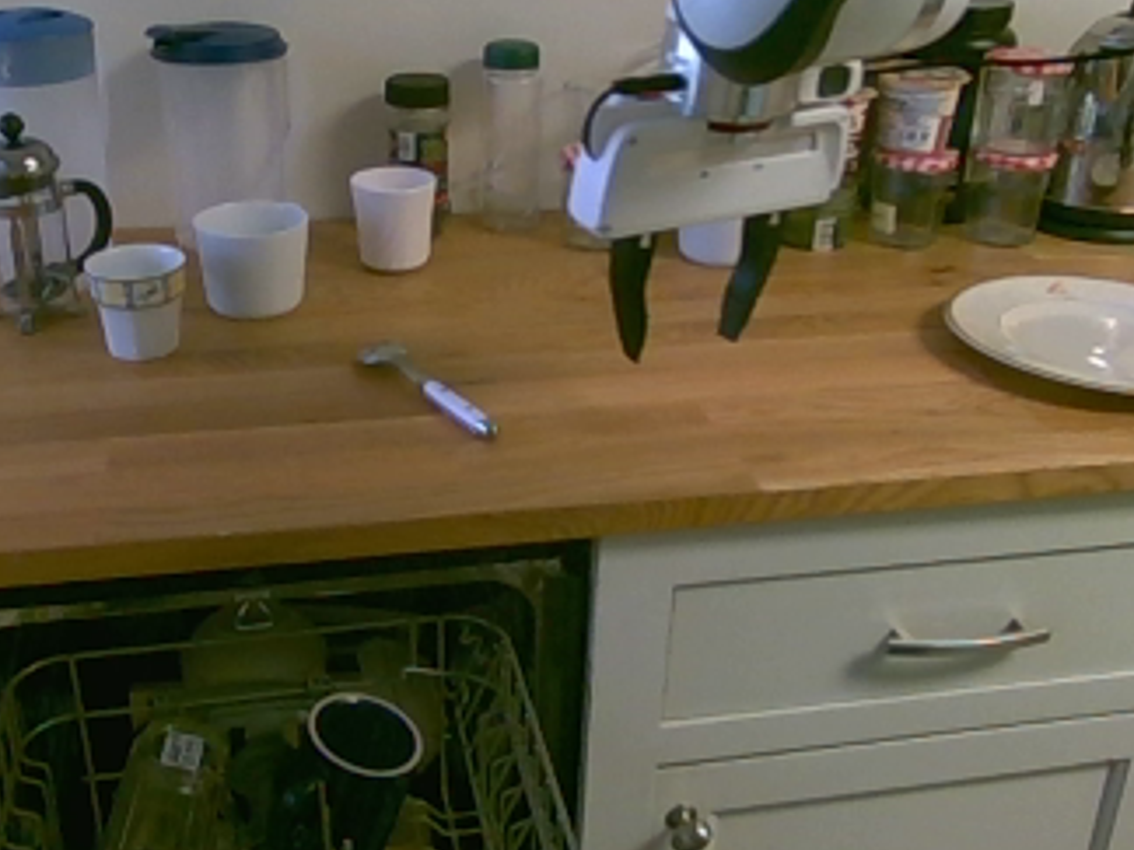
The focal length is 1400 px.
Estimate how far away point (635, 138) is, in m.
0.838
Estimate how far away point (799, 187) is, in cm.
92.2
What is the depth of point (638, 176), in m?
0.853
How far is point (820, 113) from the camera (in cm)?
88.8
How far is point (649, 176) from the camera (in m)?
0.857
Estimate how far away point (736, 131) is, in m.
0.858
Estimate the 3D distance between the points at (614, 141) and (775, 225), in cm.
16.5
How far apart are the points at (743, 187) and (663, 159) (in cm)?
7.1
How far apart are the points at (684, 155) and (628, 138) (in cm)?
5.0
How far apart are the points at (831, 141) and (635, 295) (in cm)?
16.4
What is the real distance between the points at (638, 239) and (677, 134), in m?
0.072
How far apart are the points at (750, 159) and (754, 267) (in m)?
0.087
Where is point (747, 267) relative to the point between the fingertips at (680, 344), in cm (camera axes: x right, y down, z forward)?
4.2, -5.2, -1.5
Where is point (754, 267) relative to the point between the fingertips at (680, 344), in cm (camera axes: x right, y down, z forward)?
4.7, -5.2, -1.5
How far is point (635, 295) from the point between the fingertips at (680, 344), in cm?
7.5
